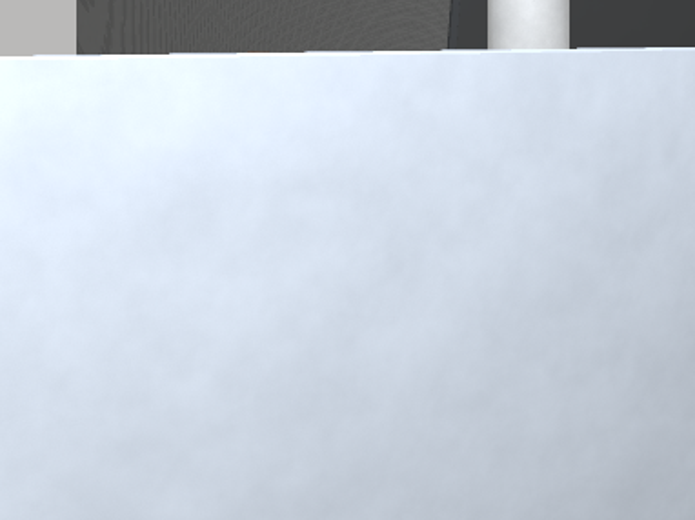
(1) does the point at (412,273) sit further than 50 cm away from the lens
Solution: yes
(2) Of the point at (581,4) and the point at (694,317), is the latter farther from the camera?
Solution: no
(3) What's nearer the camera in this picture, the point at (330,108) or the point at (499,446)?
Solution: the point at (330,108)
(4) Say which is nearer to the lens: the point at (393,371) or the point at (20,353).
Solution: the point at (20,353)
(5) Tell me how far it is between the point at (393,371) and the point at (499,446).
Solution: ~12.2 cm
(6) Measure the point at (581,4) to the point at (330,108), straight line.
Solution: ~77.0 cm
